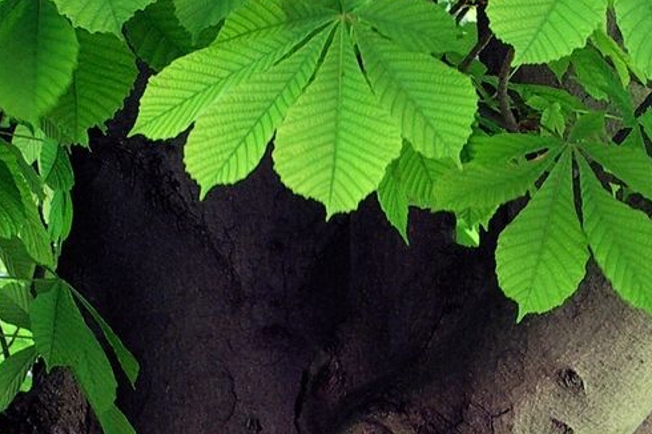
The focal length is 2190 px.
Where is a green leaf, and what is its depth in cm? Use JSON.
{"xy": [335, 135], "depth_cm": 167.1}
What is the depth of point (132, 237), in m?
3.03
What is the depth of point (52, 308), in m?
2.62
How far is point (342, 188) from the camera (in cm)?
167.0
